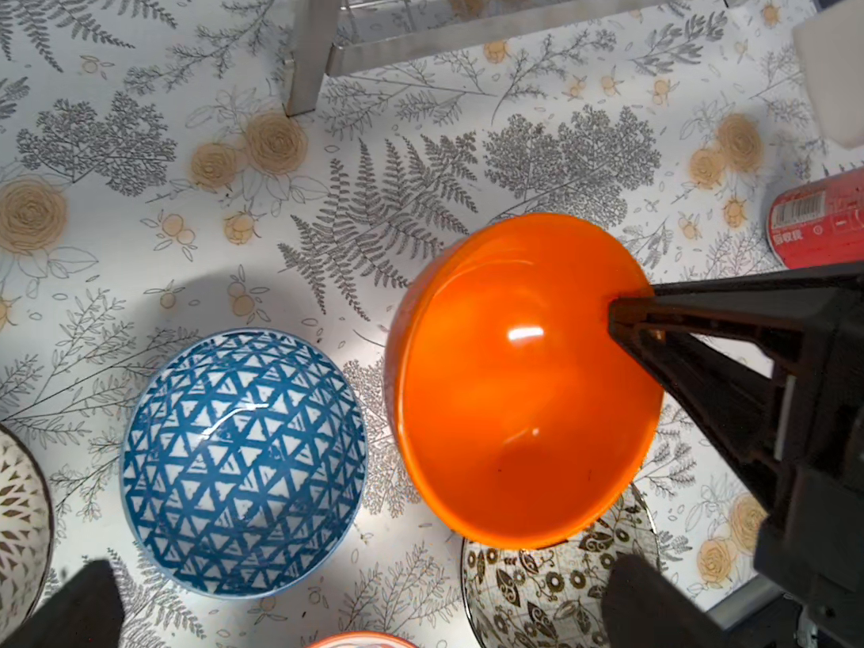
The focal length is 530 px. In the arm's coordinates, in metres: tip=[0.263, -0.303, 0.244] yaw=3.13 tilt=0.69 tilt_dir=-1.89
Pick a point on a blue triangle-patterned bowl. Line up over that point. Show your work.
Blue triangle-patterned bowl: pixel (246, 435)
Where the gripper would land: (263, 448)
Error right in the picture ≈ -0.010 m
Error up in the picture ≈ 0.007 m
Picture right, in the arm's axes = (cos(yaw), sin(yaw)) = (cos(3.13), sin(3.13)) = (-1.000, 0.012)
Picture up, in the arm's axes = (-sin(yaw), cos(yaw)) = (-0.012, -1.000)
Move = error right · picture right + error up · picture up = -0.010 · (-1.000, 0.012) + 0.007 · (-0.012, -1.000) = (0.010, -0.007) m
New position = tip + move = (0.263, -0.303) + (0.010, -0.007) = (0.273, -0.310) m
Distance to move = √(0.010² + (-0.007)²) = 0.012 m
Lined up before moving (within 0.02 m)? 0.012 < 0.02, so yes
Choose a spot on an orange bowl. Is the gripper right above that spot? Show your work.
Orange bowl: pixel (520, 405)
Where the gripper would land: (263, 448)
Error right in the picture ≈ 0.096 m
Error up in the picture ≈ 0.024 m
Picture right, in the arm's axes = (cos(yaw), sin(yaw)) = (cos(3.13), sin(3.13)) = (-1.000, 0.012)
Picture up, in the arm's axes = (-sin(yaw), cos(yaw)) = (-0.012, -1.000)
Move = error right · picture right + error up · picture up = 0.096 · (-1.000, 0.012) + 0.024 · (-0.012, -1.000) = (-0.096, -0.023) m
New position = tip + move = (0.263, -0.303) + (-0.096, -0.023) = (0.167, -0.326) m
Distance to move = √((-0.096)² + (-0.023)²) = 0.099 m
Lined up (within 0.02 m)? 0.099 ≥ 0.02, so no
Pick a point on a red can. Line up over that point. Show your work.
Red can: pixel (853, 217)
Where the gripper would land: (263, 448)
Error right in the picture ≈ 0.371 m
Error up in the picture ≈ 0.132 m
Picture right, in the arm's axes = (cos(yaw), sin(yaw)) = (cos(3.13), sin(3.13)) = (-1.000, 0.012)
Picture up, in the arm's axes = (-sin(yaw), cos(yaw)) = (-0.012, -1.000)
Move = error right · picture right + error up · picture up = 0.371 · (-1.000, 0.012) + 0.132 · (-0.012, -1.000) = (-0.373, -0.128) m
New position = tip + move = (0.263, -0.303) + (-0.373, -0.128) = (-0.110, -0.431) m
Distance to move = √((-0.373)² + (-0.128)²) = 0.394 m
Lined up before moving (within 0.02 m)? 0.394 ≥ 0.02, so no
